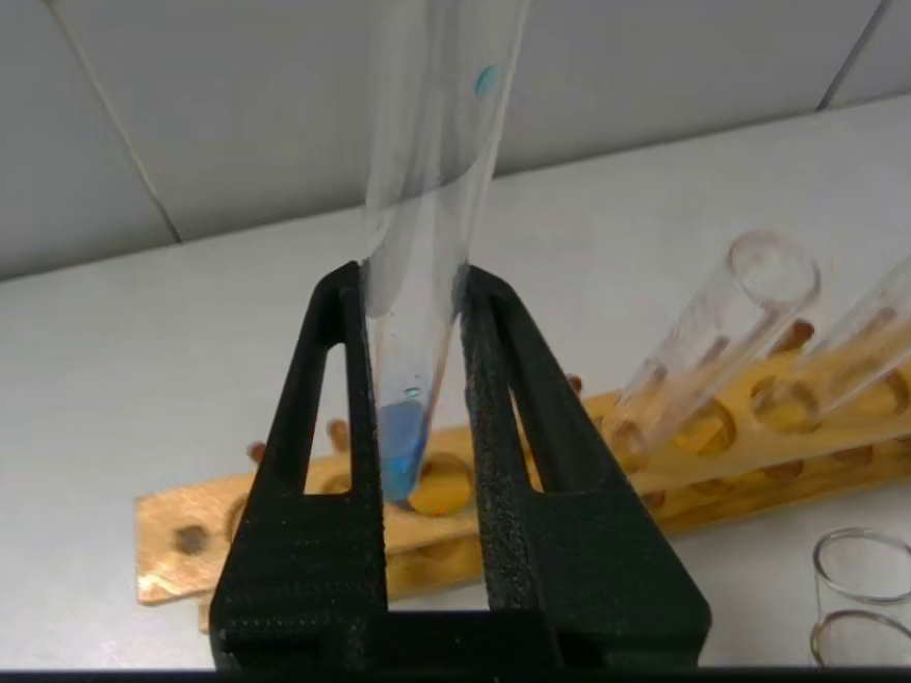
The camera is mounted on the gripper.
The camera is 30 cm above the table.
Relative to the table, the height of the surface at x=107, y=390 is 0 cm.
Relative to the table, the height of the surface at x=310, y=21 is 12 cm.
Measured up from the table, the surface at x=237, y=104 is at 8 cm.
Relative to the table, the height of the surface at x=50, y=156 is 7 cm.
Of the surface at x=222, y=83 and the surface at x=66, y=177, the surface at x=222, y=83 is higher.
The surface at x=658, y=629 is 23 cm above the table.
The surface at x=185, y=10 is 13 cm above the table.
